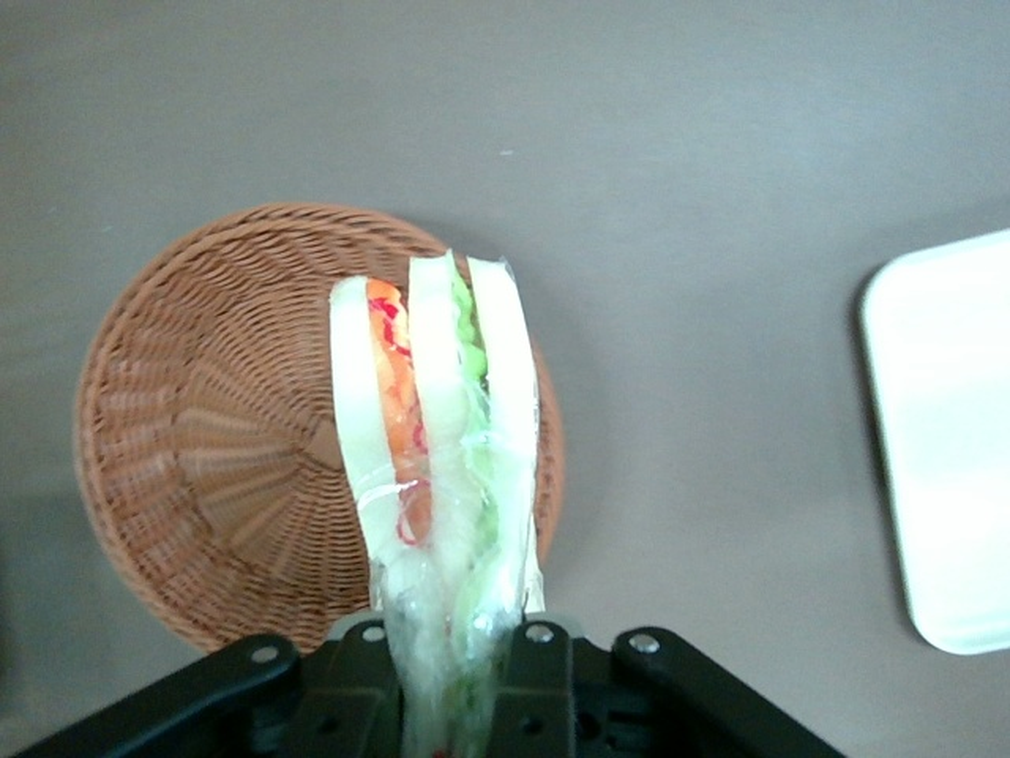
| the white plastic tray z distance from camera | 37.6 cm |
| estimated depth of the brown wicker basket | 40.8 cm |
